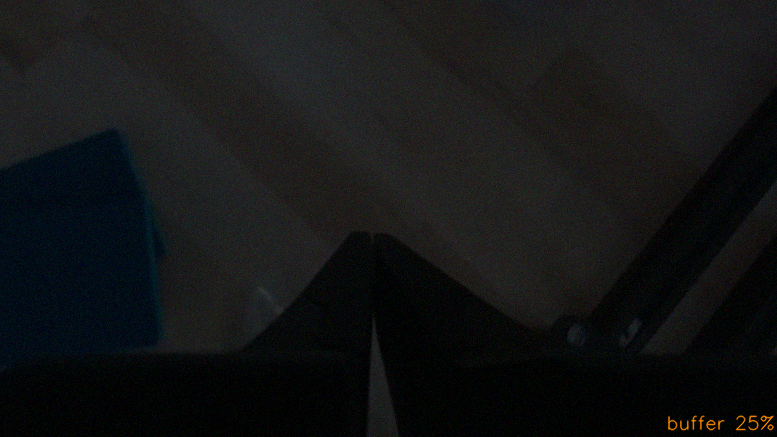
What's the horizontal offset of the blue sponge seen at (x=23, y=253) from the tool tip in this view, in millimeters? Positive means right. -141
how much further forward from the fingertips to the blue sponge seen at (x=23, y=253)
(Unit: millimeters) 87
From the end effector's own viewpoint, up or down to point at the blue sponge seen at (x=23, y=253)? down
